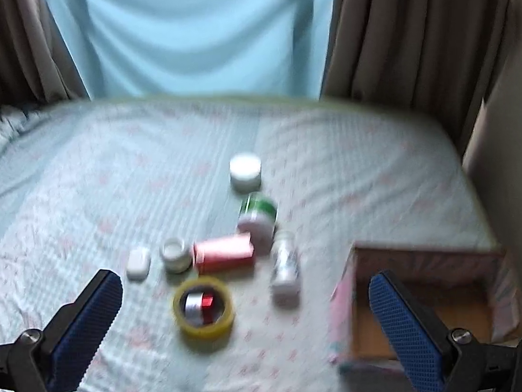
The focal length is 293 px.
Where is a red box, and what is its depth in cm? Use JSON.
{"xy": [223, 253], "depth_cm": 49.4}
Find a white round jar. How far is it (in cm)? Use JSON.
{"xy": [244, 171], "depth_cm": 62.3}
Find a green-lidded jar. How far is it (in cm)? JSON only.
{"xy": [257, 214], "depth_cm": 51.9}
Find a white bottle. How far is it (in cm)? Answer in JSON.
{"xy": [285, 268], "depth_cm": 45.8}
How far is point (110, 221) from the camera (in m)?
0.594
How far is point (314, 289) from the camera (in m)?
0.470
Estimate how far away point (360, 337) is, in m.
0.396
